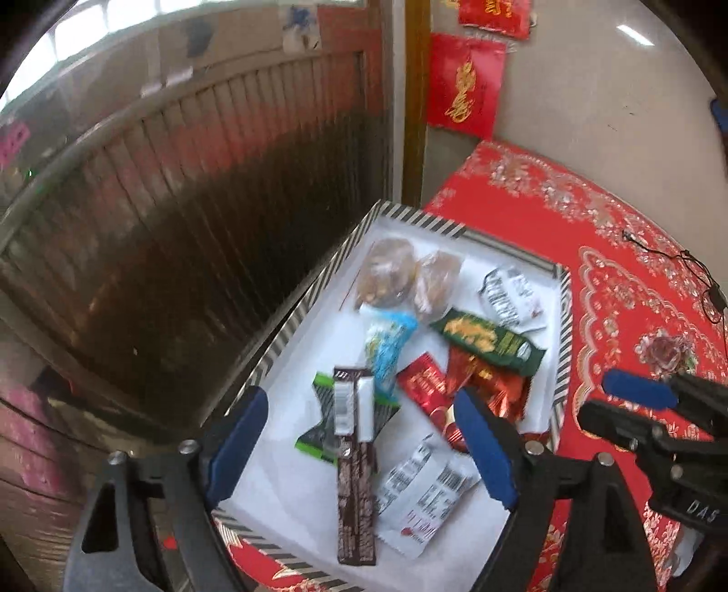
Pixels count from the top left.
Measured from the camera, the closer of the tray at x=319, y=283 and the dark brown bar at x=357, y=483 is the dark brown bar.
Point x=374, y=303 has a depth from the camera of 239 mm.
The estimated depth of the light blue packet at x=389, y=349 from the camera is 202 mm.
Comparing point x=189, y=329 and point x=556, y=445, the more distant object is point x=189, y=329.
Between point x=331, y=482 and point x=172, y=226, the one that lies farther from the camera is point x=172, y=226.
The depth of point x=530, y=424 is 184 mm.
As far as I can tell, point x=362, y=342 is 233 mm from the camera.
